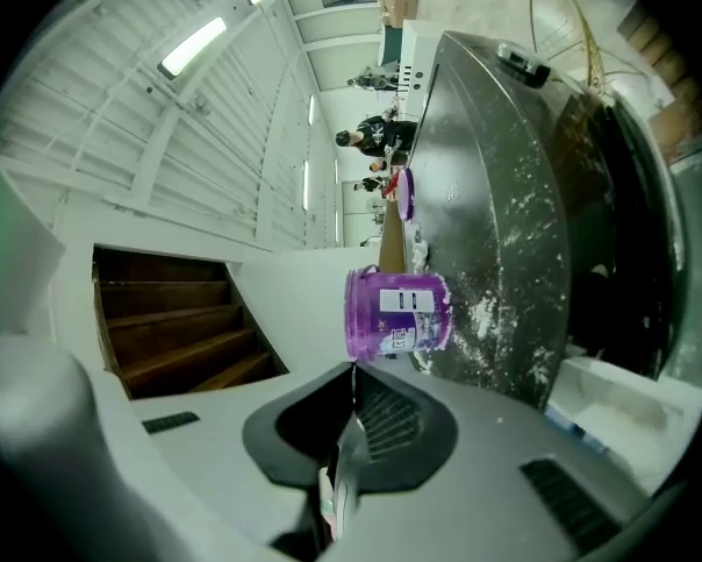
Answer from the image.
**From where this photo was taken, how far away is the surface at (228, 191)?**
around 1758 millimeters

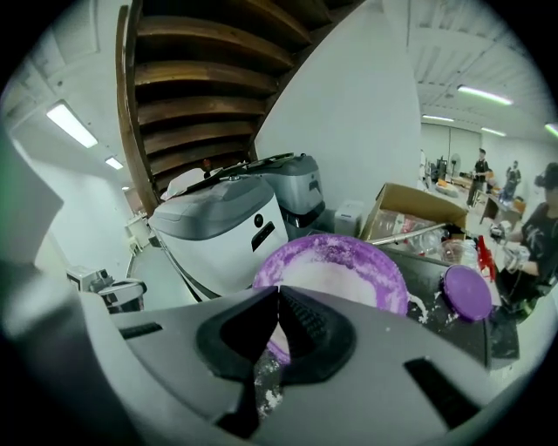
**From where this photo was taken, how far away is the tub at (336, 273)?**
around 201 millimeters

